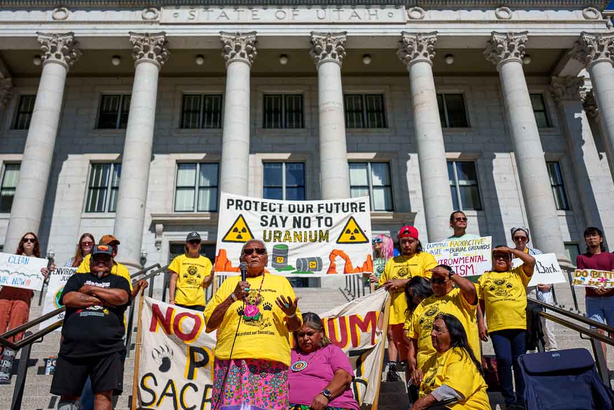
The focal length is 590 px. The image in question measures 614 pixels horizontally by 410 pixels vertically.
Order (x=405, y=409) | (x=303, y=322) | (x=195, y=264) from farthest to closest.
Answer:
(x=195, y=264)
(x=405, y=409)
(x=303, y=322)

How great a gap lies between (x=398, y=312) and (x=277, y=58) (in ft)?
62.2

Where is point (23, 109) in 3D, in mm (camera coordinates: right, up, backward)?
(-12455, 4212, -25794)

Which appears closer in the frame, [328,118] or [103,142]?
[328,118]

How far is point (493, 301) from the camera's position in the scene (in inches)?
292

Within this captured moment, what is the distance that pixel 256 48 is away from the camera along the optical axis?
75.3 feet

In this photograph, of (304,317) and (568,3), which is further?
(568,3)

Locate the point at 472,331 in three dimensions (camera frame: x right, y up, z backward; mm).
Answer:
(1749, -1323, -6365)

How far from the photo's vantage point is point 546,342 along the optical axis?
9.31 meters

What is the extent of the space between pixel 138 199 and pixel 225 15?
27.0ft

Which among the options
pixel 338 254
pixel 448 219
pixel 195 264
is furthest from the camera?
pixel 448 219

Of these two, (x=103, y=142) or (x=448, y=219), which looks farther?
(x=103, y=142)

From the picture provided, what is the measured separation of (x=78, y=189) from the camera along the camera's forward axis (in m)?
24.0

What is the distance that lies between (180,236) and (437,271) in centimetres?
1806

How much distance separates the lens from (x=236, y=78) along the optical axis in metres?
21.9

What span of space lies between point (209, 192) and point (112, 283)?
17897 mm

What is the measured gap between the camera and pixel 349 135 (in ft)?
83.3

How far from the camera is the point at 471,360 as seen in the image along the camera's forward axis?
585 cm

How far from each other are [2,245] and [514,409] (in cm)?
2155

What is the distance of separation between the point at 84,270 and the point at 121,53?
19.2 meters

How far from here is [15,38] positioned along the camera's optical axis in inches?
890

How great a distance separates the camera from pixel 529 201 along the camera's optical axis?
20288 millimetres

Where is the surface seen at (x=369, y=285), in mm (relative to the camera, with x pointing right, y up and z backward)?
(1743, -2229, -16769)
